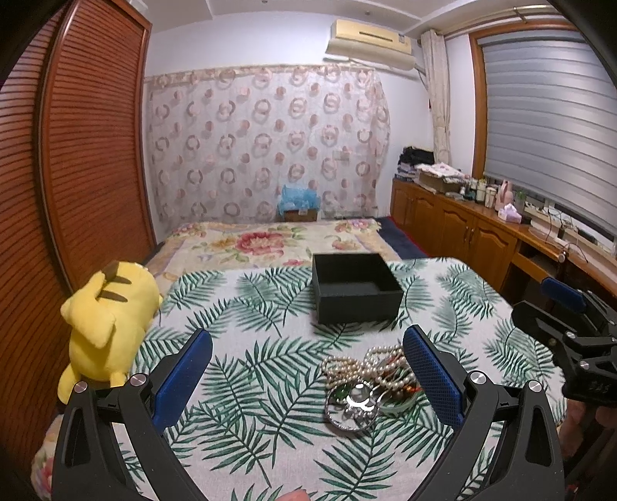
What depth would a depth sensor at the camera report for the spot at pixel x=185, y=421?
0.20m
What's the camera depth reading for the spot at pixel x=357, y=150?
2.06m
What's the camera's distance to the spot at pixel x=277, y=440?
0.19m
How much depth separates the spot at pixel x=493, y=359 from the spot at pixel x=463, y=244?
1.14m
